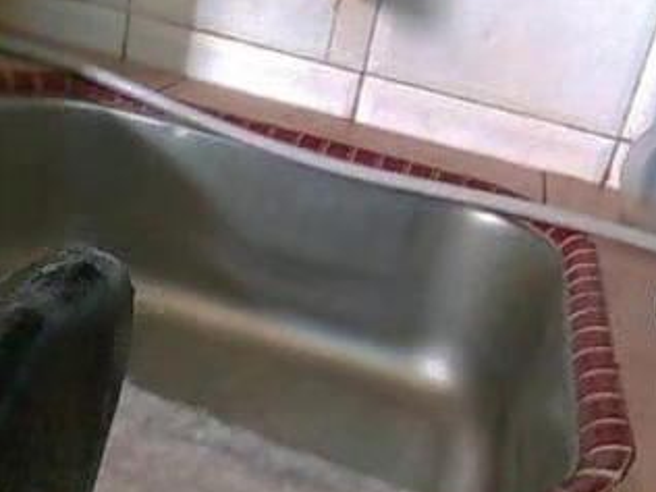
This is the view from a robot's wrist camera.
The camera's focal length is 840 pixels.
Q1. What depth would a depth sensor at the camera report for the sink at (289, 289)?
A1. around 59.7cm

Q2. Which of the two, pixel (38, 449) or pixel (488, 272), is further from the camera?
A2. pixel (488, 272)

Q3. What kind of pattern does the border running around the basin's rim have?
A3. It is a row of small dark red tiles separated by pale lines.

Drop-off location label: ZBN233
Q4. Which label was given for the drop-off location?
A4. ZBN233

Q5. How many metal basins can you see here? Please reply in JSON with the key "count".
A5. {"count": 1}

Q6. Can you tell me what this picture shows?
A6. It shows a metal sink set into a tiled counter against a light tiled wall, with a dark gripper finger at the lower left.

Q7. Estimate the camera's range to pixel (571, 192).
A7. around 58.0cm

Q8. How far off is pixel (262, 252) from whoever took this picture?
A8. around 59.3cm

